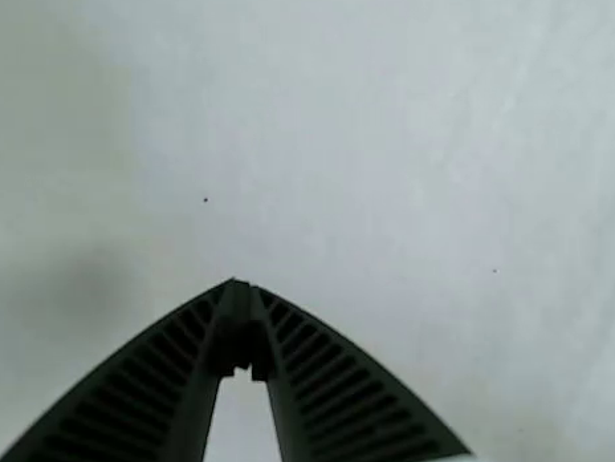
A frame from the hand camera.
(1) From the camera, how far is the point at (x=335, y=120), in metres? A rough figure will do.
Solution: Close to 0.15 metres.
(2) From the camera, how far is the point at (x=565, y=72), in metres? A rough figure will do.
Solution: Close to 0.15 metres.
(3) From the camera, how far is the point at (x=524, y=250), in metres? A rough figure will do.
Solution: Close to 0.17 metres.
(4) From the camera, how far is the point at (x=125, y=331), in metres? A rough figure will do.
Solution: Close to 0.18 metres.
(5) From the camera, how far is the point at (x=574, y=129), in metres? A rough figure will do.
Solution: Close to 0.16 metres.
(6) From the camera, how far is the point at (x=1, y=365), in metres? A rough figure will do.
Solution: Close to 0.18 metres.
